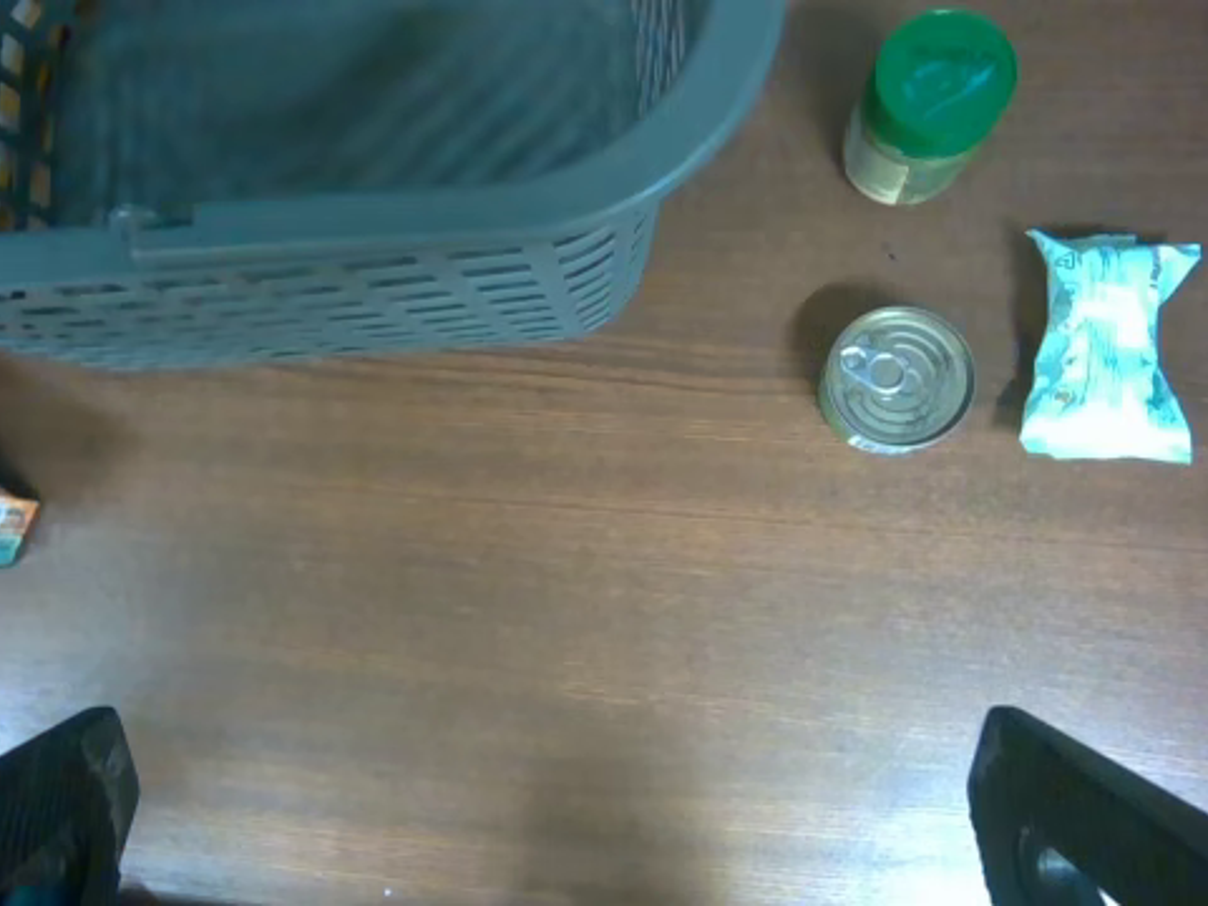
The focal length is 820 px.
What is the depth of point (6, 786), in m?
0.073
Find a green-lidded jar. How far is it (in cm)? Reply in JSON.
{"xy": [934, 104], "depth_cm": 39.1}
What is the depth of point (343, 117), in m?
0.498
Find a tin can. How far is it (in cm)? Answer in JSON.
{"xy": [897, 378], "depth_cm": 43.0}
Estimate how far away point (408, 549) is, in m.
0.485
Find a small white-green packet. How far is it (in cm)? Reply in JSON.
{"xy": [1111, 346], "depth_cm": 41.8}
